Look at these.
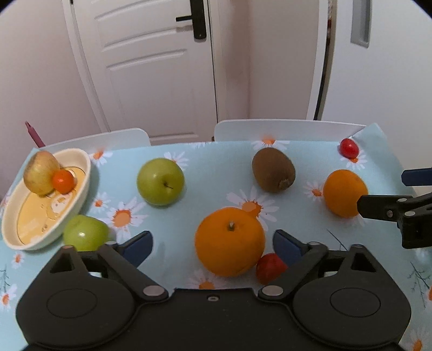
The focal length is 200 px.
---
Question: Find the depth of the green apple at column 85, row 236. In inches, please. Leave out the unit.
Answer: 6.3

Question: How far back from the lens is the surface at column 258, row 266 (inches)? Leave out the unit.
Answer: 6.2

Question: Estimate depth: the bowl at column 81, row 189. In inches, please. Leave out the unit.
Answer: 8.4

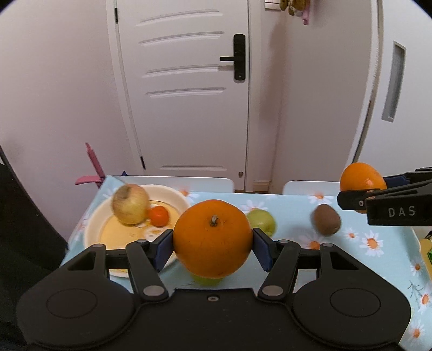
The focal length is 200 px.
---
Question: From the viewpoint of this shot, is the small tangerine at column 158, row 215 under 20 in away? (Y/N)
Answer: Y

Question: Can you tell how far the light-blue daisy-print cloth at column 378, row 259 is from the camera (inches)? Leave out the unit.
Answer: 10.2

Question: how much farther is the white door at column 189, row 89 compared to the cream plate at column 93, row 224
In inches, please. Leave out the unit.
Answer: 29.9

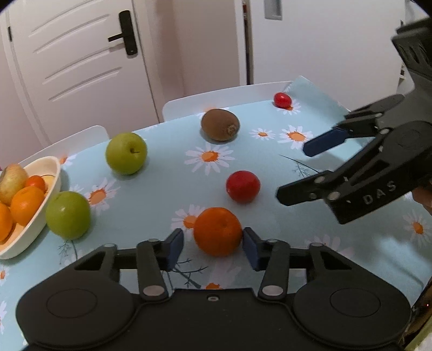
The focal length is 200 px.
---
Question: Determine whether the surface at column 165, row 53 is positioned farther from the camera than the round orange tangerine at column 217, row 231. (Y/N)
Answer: Y

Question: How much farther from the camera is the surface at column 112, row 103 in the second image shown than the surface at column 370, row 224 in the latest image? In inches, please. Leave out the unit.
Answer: 35.3

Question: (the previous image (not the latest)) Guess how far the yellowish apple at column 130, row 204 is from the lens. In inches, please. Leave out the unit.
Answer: 12.2

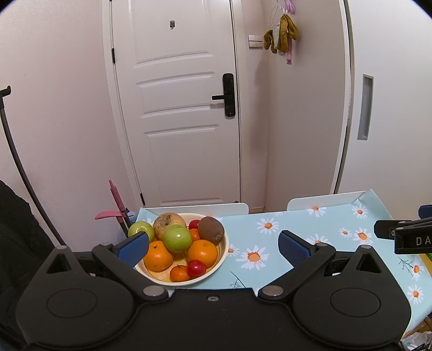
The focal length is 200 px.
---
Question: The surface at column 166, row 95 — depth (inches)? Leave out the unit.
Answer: 44.6

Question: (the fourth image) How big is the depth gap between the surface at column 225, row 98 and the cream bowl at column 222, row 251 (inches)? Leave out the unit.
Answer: 29.6

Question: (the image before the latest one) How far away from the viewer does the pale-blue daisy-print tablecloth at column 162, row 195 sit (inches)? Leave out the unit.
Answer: 8.5

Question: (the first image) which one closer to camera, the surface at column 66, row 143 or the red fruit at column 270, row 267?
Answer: red fruit at column 270, row 267

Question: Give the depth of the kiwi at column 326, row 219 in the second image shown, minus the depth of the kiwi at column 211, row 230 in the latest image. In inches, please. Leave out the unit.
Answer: -3.2

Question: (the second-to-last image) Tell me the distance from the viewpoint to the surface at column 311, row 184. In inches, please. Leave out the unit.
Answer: 5.1

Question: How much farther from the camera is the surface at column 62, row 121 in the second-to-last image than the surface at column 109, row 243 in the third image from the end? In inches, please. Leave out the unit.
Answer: 24.1

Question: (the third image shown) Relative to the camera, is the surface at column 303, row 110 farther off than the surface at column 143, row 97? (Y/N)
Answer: N

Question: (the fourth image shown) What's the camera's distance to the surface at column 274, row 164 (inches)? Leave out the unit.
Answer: 47.0

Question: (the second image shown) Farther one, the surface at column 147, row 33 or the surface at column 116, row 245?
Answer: surface at column 147, row 33

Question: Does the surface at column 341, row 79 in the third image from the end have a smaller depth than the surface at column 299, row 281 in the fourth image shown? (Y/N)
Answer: N

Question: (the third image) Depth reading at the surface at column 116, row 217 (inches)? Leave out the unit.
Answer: 7.8

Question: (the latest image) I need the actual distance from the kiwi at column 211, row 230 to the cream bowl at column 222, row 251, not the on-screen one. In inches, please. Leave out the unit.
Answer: 1.8

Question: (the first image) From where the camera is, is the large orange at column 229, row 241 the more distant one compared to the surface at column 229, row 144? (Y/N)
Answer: N

